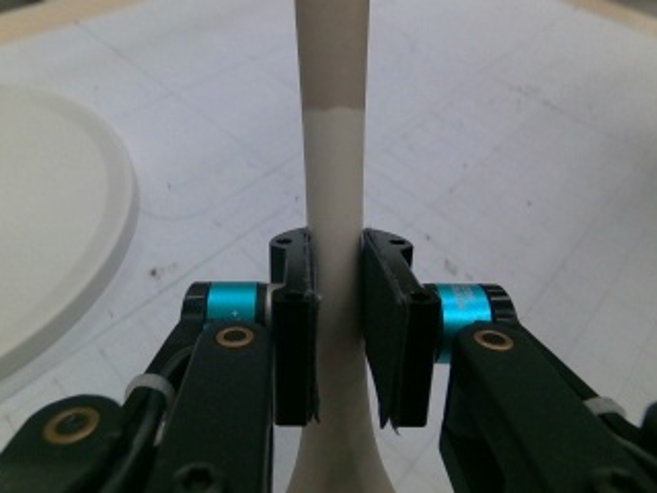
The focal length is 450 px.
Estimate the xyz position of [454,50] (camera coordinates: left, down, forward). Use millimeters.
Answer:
(-104, -163, 378)

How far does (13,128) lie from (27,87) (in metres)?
0.040

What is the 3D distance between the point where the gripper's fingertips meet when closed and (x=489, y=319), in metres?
0.046

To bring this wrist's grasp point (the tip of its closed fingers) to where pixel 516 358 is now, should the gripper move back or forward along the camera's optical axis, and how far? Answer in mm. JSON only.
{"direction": "back", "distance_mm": 47}

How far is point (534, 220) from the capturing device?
26.2 cm

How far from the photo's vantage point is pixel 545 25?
1.406 ft

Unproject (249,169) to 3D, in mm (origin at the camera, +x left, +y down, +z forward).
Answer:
(47, -45, 259)

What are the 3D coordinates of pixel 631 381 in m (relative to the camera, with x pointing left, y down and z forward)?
(-0.133, 0.059, 0.206)

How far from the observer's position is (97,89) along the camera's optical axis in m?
0.289

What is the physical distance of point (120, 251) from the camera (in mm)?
206

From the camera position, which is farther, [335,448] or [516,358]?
[335,448]

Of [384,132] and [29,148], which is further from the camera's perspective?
[384,132]

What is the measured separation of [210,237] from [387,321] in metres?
0.159

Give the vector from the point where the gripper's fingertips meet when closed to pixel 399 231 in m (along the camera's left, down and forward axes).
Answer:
(-0.037, -0.016, 0.129)

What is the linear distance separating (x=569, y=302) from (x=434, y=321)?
18.4cm

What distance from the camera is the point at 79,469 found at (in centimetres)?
4.6

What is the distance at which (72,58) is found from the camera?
30.8 centimetres

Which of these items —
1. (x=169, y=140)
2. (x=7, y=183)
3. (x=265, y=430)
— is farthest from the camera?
(x=169, y=140)

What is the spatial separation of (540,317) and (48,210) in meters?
0.245

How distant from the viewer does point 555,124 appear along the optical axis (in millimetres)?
325

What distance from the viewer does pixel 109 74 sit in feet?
0.986

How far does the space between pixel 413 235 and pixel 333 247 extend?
0.155 metres

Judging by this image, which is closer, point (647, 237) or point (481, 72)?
point (647, 237)

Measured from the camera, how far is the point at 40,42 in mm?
315

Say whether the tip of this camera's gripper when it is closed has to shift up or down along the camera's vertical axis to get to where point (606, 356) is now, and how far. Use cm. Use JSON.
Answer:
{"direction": "down", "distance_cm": 4.3}

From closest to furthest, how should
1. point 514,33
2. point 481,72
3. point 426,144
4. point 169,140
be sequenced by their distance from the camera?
point 169,140, point 426,144, point 481,72, point 514,33
